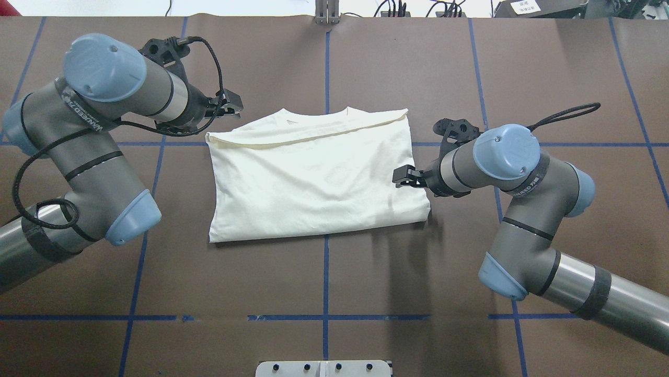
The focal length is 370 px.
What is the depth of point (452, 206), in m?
0.849
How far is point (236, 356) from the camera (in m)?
0.731
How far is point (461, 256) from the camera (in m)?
0.802
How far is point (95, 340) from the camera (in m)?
0.733
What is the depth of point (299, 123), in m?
0.899
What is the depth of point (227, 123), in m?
0.919
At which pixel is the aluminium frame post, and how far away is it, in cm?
(326, 11), 99.1 cm
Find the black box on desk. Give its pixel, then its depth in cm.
(504, 9), 112.3 cm
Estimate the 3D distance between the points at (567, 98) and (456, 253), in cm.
53.0
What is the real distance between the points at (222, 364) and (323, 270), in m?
0.269
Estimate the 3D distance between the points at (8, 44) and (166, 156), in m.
0.573
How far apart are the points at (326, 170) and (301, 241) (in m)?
0.175
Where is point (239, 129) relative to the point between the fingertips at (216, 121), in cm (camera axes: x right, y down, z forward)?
0.1, -1.3, 17.0
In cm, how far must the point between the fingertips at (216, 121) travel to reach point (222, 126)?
18.7
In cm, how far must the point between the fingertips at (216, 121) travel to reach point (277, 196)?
21.1
